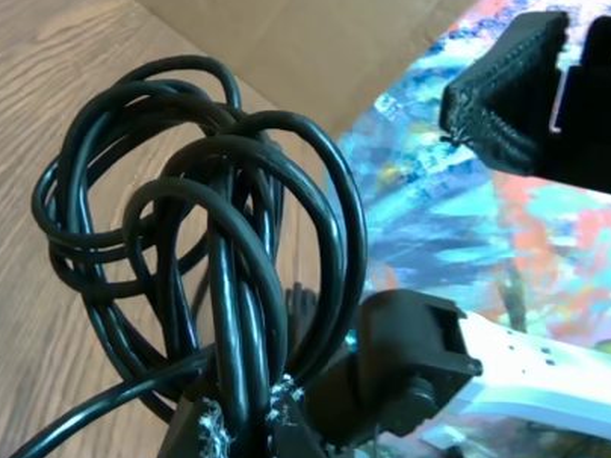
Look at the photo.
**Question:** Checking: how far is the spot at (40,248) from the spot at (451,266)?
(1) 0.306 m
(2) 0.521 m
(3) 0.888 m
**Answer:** 3

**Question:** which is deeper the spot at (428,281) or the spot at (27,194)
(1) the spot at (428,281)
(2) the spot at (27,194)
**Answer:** 1

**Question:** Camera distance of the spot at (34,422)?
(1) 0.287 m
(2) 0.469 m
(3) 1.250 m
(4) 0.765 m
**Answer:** 1

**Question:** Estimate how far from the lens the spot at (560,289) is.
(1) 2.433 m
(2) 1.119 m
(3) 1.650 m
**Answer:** 2

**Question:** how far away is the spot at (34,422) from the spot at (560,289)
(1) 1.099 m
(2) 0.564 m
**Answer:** 1

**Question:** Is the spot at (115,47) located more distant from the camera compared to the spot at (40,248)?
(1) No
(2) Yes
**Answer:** 2

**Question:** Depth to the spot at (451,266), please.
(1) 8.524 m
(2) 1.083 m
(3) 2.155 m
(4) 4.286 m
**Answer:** 2

